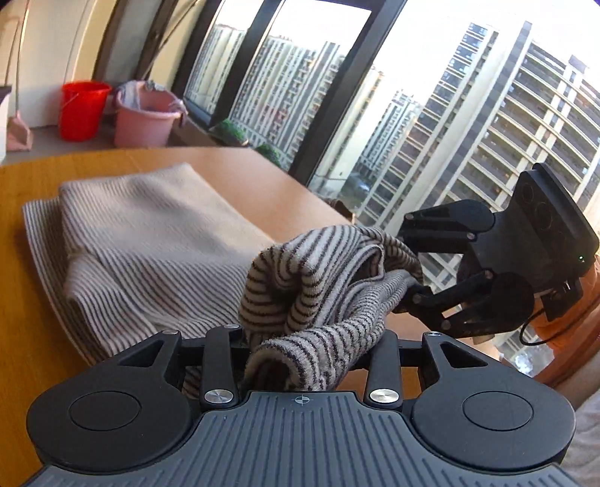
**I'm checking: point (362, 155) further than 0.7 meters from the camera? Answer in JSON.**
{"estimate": true}

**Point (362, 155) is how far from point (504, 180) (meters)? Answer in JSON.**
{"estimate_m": 0.564}

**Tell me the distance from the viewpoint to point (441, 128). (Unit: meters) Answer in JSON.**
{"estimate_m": 0.853}

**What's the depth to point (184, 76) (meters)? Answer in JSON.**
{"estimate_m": 1.647}

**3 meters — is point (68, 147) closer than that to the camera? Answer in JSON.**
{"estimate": true}

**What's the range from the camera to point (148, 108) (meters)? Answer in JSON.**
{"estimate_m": 1.444}

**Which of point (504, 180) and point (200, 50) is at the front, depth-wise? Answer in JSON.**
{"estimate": "point (504, 180)"}

